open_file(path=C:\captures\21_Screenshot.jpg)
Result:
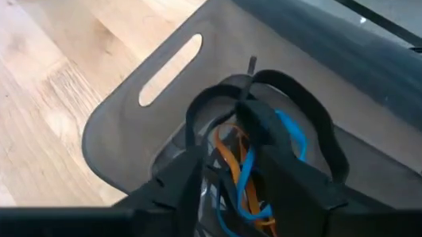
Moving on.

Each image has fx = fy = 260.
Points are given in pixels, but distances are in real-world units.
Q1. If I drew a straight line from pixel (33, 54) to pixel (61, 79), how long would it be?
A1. Measured point to point, pixel (33, 54) and pixel (61, 79) are 4.5 centimetres apart.

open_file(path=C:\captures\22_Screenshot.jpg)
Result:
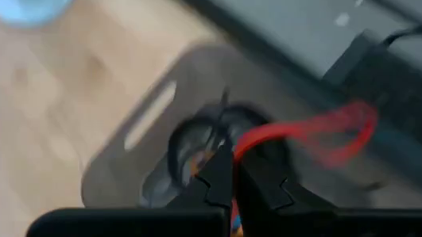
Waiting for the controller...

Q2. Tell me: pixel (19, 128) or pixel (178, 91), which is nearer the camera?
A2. The nearer to the camera, of pixel (19, 128) and pixel (178, 91), is pixel (178, 91).

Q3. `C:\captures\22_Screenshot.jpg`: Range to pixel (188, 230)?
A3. The distance between the lens and pixel (188, 230) is 3.6 centimetres.

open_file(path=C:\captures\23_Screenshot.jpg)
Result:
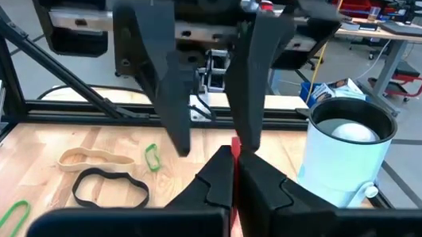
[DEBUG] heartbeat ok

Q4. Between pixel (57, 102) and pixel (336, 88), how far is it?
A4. Measured in 3D, the distance from pixel (336, 88) to pixel (57, 102) is 228.4 centimetres.

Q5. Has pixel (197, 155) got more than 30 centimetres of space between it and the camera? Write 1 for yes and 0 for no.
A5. 1

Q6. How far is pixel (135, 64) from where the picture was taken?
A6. Seen from the camera, pixel (135, 64) lies at a depth of 15.4 centimetres.

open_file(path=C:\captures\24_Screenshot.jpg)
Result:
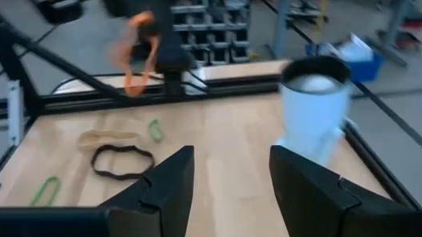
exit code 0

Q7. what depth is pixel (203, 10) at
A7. The image puts pixel (203, 10) at a depth of 208.6 centimetres.

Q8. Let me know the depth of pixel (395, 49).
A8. Relative to the camera, pixel (395, 49) sits at a depth of 269.5 centimetres.

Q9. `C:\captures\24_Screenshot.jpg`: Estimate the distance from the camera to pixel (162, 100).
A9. The estimated depth of pixel (162, 100) from the camera is 67.3 centimetres.

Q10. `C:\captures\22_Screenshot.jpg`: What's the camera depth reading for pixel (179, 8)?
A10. The depth of pixel (179, 8) is 29.0 centimetres.

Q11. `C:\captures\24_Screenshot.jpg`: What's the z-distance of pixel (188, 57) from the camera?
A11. Looking through the camera, pixel (188, 57) is about 62.2 centimetres away.

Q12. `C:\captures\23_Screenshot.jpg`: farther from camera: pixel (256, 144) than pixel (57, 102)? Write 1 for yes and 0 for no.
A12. 0

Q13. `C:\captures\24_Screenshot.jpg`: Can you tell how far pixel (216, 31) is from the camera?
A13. The camera sees pixel (216, 31) at a depth of 218.7 centimetres.

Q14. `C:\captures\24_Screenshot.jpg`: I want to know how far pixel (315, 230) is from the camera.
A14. Pixel (315, 230) appears at a camera distance of 7.2 centimetres.

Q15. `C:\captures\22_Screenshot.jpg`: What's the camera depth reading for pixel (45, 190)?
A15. The camera sees pixel (45, 190) at a depth of 23.0 centimetres.

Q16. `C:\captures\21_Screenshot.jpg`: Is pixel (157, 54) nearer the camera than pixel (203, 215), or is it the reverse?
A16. Between pixel (157, 54) and pixel (203, 215), the one closer to the camera is pixel (157, 54).

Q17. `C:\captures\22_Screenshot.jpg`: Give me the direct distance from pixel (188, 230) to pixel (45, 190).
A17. The distance separating pixel (188, 230) and pixel (45, 190) is roughly 24.8 centimetres.

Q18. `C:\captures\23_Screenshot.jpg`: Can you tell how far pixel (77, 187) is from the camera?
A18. Looking through the camera, pixel (77, 187) is about 43.7 centimetres away.

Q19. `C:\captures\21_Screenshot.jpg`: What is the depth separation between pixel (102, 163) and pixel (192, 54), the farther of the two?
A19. Pixel (192, 54) sits deeper in the scene than pixel (102, 163), by 11.2 centimetres.

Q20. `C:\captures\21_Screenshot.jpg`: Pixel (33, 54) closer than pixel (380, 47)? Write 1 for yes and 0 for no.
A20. 0

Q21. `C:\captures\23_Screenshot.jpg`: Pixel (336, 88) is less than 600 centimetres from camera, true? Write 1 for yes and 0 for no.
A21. 1

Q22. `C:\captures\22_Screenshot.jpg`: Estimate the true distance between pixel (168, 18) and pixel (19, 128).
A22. The segment joining pixel (168, 18) and pixel (19, 128) has a length of 19.2 centimetres.

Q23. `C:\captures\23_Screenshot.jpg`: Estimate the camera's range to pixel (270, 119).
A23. Looking through the camera, pixel (270, 119) is about 65.4 centimetres away.

